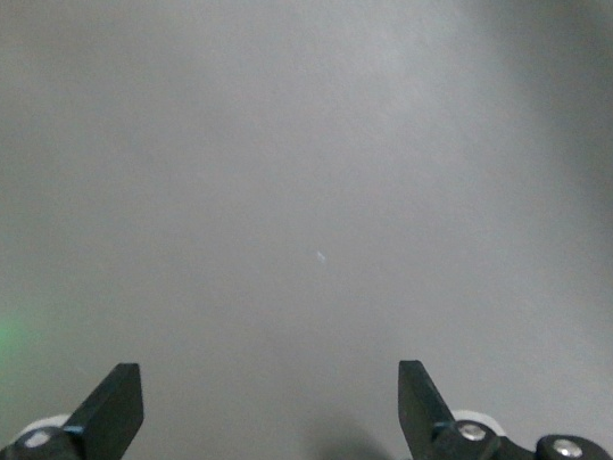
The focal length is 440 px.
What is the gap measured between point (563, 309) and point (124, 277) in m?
0.500

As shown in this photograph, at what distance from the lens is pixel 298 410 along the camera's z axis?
513 mm

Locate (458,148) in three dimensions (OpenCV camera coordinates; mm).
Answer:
(160, -86, 464)

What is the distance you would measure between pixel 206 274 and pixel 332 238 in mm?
159

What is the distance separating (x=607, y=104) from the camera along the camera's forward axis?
0.435m

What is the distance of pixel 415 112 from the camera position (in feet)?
1.543

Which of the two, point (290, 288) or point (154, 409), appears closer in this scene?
point (290, 288)

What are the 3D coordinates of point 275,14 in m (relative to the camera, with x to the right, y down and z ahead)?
(-0.035, -0.245, 0.494)

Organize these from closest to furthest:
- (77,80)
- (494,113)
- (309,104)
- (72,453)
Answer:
(72,453)
(494,113)
(309,104)
(77,80)

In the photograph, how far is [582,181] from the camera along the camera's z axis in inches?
17.43

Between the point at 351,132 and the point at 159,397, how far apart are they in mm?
398

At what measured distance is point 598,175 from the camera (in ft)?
1.443

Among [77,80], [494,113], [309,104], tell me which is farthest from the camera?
[77,80]

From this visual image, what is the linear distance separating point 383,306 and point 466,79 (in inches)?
10.13

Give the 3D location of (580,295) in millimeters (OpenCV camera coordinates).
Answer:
(278, 66, 449)

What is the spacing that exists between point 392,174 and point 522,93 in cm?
15.3

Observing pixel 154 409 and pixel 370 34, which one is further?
pixel 154 409

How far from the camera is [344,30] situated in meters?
0.481

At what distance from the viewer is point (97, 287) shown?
0.556 meters

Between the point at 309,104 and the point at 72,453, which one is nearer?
the point at 72,453

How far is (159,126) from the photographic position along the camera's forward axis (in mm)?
529

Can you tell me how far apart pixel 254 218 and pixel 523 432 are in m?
0.370

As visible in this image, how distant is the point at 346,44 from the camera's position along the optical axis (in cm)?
48.1
